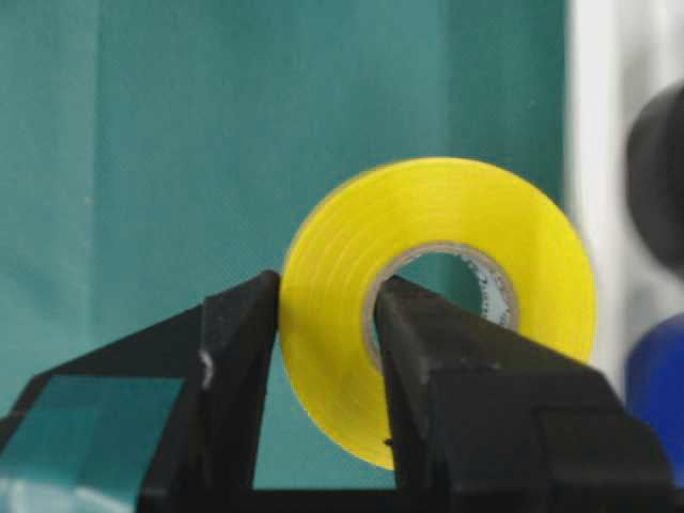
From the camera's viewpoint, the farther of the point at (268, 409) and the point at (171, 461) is the point at (268, 409).
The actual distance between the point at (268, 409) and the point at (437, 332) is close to 5 in.
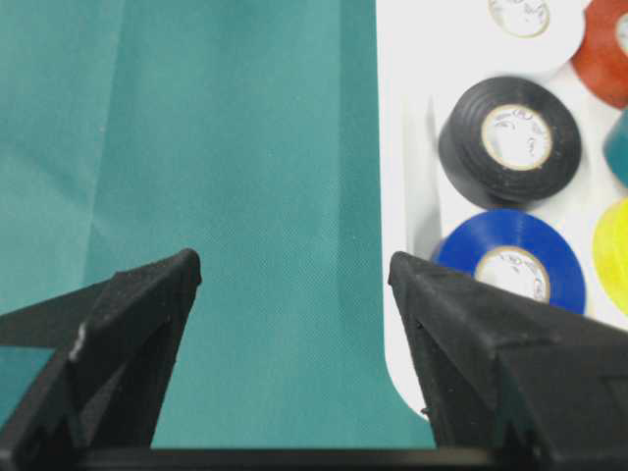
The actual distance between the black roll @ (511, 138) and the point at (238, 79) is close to 6 in.
